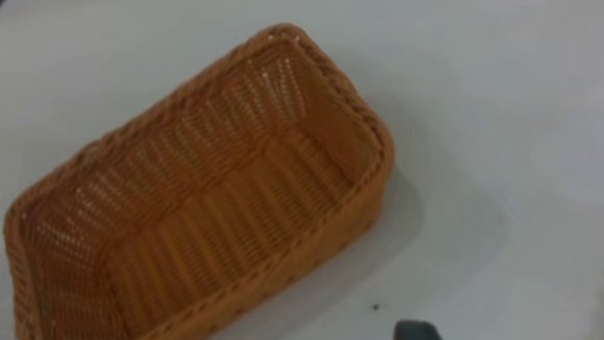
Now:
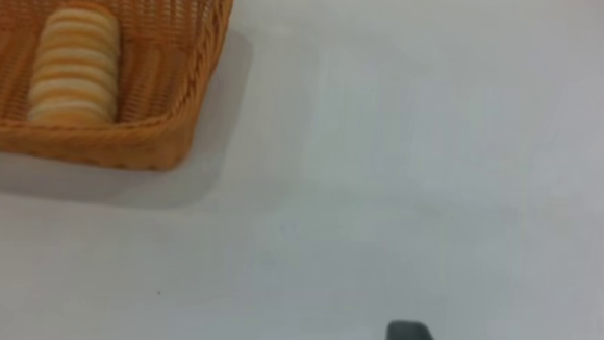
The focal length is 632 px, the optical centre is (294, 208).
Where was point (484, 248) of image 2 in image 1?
out of view
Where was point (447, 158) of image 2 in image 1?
out of view
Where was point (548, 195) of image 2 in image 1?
out of view
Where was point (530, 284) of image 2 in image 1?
out of view
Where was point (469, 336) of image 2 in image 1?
out of view
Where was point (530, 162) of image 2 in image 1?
out of view
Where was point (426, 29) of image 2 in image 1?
out of view
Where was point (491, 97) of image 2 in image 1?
out of view
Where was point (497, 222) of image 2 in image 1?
out of view
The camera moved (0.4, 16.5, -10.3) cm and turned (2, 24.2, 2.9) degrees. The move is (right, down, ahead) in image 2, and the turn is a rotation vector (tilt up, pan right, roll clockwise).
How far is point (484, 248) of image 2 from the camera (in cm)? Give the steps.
Same point in image 1: out of view, so can't triangulate
Depth ≈ 47.6 cm
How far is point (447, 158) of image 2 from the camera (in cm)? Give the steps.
Same point in image 1: out of view, so can't triangulate
Depth ≈ 52.1 cm
